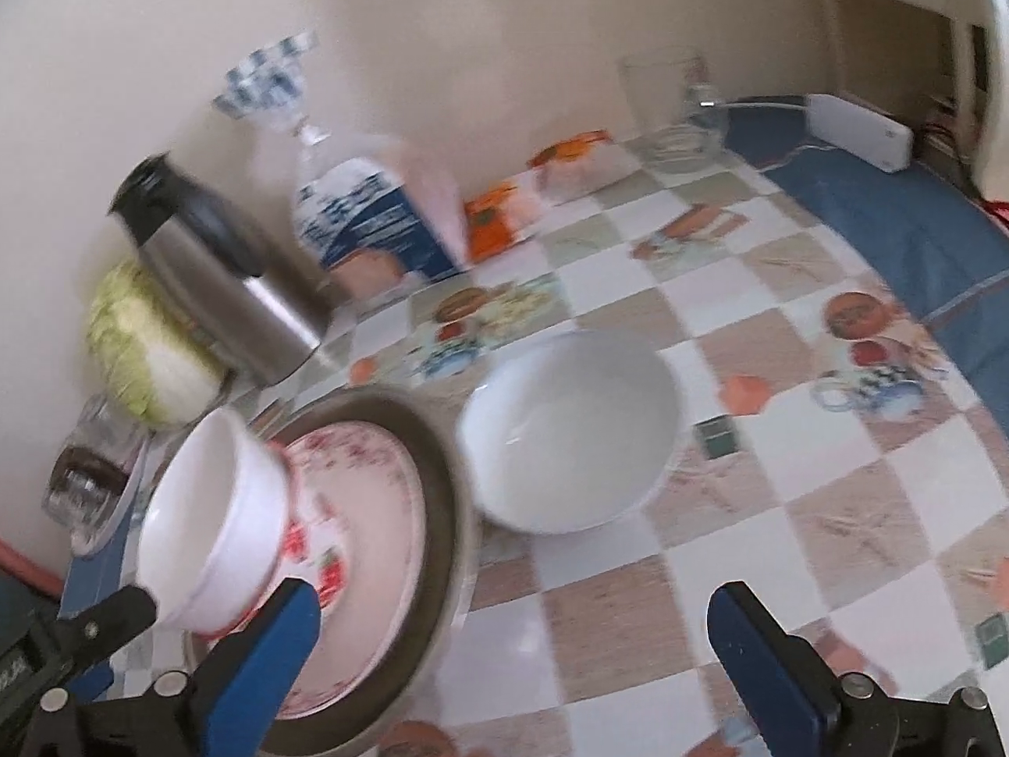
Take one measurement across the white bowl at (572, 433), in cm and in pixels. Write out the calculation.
Physical size ≈ 10.3 cm
Edges: (548, 339), (600, 523)
Size in pixels = √((600 − 548)² + (523 − 339)²) = 191 px
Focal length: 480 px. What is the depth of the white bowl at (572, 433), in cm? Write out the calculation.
Distance = focal length × physical size ÷ size in pixels = 480 × 10.3 ÷ 191 = 25.9 cm
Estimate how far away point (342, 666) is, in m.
0.22
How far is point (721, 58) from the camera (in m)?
0.38
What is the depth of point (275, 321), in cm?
43.3
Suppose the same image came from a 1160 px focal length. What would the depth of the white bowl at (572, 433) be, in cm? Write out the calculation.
Distance = focal length × physical size ÷ size in pixels = 1160 × 10.3 ÷ 191 = 62.6 cm
